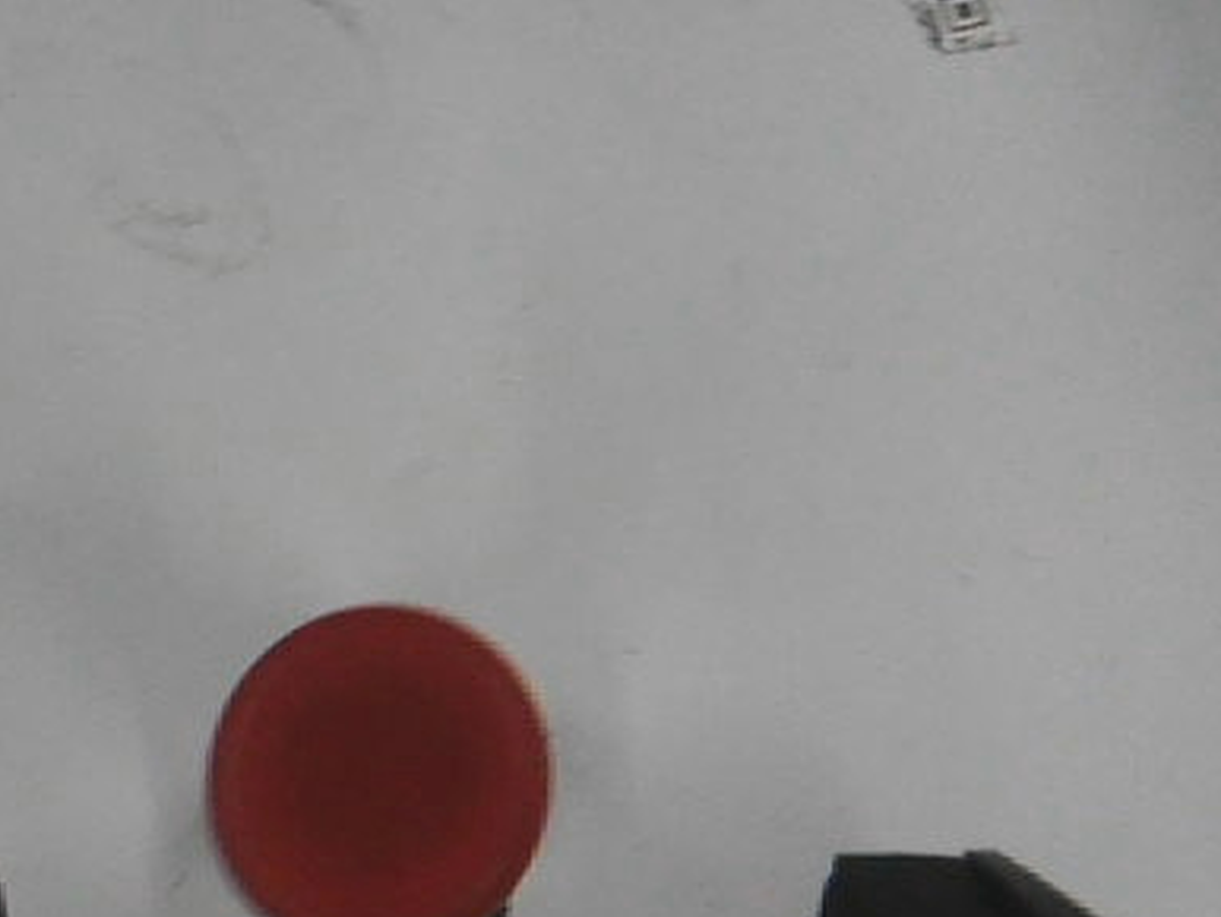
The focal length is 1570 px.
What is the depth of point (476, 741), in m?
0.175
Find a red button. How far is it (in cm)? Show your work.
Position in the image: (381, 779)
Edges: (220, 834), (541, 727)
Span in pixels = √((541 − 220)² + (834 − 727)²) = 338 px
True span ≈ 3.8 cm
Distance = focal length × true span ÷ span in pixels = 1570 × 3.8 ÷ 338 = 17.7 cm
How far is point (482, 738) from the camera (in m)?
0.175
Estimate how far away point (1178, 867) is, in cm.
25.2
